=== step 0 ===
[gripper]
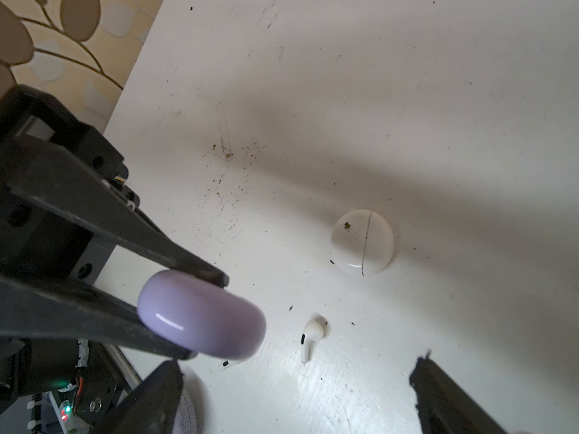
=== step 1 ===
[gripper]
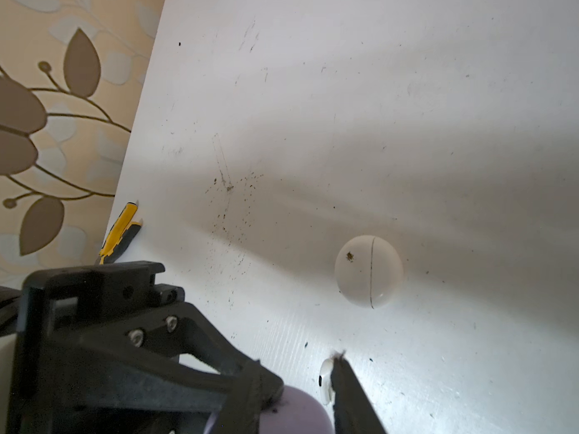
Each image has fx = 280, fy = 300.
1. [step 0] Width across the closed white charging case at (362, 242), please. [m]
0.048 metres.
